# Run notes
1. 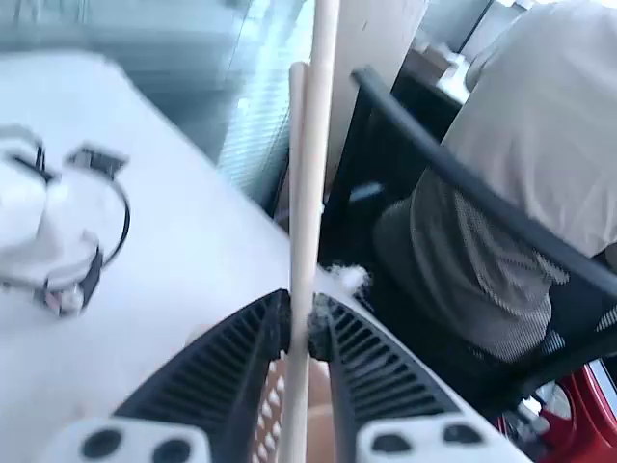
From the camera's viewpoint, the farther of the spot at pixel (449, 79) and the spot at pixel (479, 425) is the spot at pixel (449, 79).
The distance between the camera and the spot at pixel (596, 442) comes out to 1.013 metres.
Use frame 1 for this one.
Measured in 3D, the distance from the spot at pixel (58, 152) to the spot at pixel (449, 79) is 1.282 metres.
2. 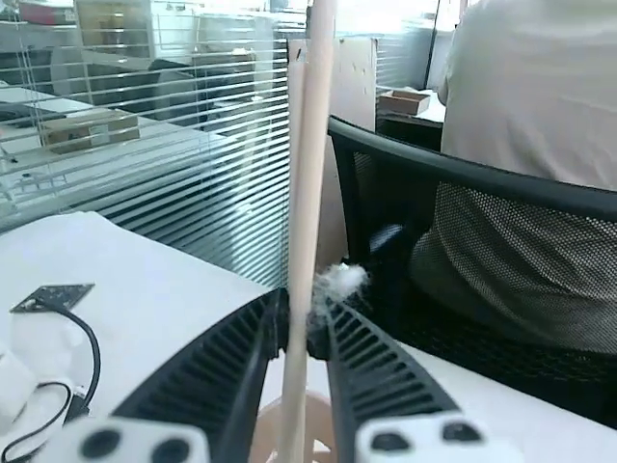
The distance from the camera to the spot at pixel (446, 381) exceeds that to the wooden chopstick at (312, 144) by 0.307 metres.
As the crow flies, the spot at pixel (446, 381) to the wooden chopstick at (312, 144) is 0.371 metres.
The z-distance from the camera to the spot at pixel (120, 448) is 0.071 metres.
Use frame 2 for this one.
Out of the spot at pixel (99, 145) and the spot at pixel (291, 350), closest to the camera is the spot at pixel (291, 350).
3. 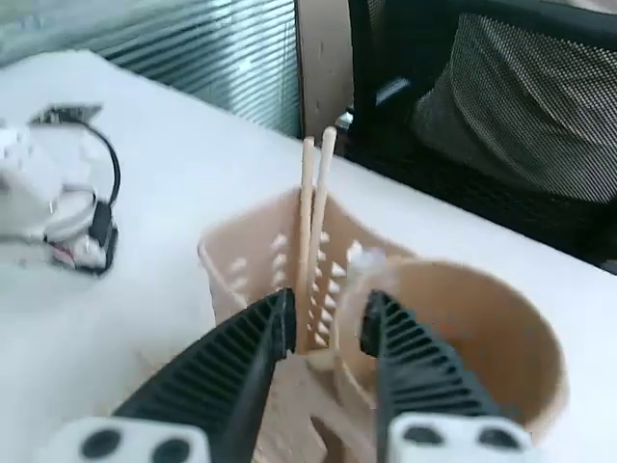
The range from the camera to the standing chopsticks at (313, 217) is 0.220 metres.
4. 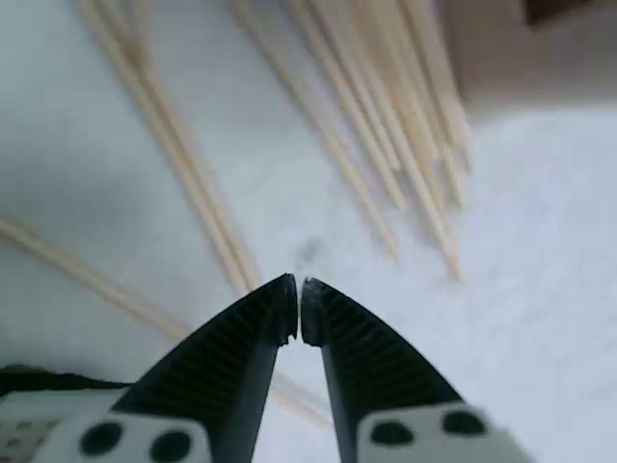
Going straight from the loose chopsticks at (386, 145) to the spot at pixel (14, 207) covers 0.156 metres.
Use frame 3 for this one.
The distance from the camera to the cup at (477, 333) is 0.178 metres.
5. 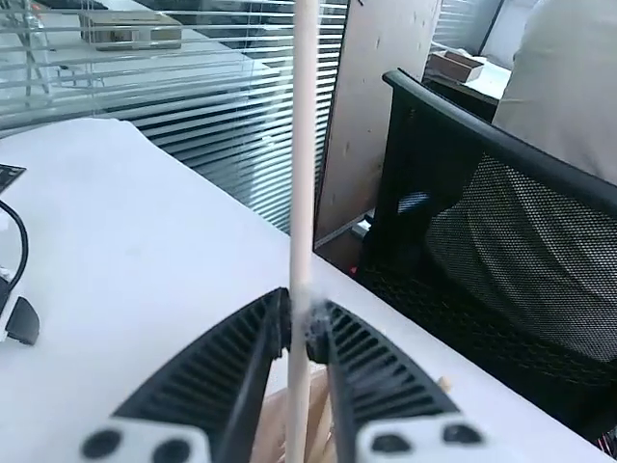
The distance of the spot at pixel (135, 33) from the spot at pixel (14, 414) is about 0.595 metres.
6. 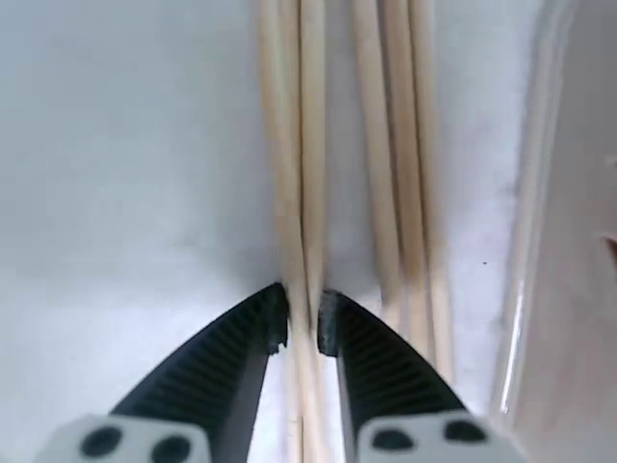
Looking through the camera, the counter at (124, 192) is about 0.133 metres away.
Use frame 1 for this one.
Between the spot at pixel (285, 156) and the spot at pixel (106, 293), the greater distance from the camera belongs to the spot at pixel (285, 156).
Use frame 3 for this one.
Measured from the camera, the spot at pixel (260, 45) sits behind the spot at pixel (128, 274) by 0.661 metres.
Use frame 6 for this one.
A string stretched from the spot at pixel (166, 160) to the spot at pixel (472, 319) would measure 0.111 metres.
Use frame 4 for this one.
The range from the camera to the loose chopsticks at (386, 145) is 0.196 metres.
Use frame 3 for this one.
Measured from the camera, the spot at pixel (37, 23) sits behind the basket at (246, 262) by 0.417 metres.
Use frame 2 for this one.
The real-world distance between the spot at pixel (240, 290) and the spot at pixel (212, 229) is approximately 0.505 metres.
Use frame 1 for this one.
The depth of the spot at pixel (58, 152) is 0.515 metres.
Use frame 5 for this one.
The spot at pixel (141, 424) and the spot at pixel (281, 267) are 0.417 metres apart.
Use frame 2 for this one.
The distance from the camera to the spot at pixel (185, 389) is 0.089 metres.
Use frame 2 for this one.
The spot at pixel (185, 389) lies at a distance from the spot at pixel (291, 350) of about 0.047 metres.
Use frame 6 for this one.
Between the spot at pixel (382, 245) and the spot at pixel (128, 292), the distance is 0.086 metres.
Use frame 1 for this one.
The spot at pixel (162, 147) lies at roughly 0.605 metres from the camera.
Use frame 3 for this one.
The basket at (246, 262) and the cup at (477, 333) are 0.115 metres apart.
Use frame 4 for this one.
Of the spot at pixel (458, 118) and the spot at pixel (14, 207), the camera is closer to the spot at pixel (14, 207).
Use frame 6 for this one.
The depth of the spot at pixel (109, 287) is 0.144 metres.
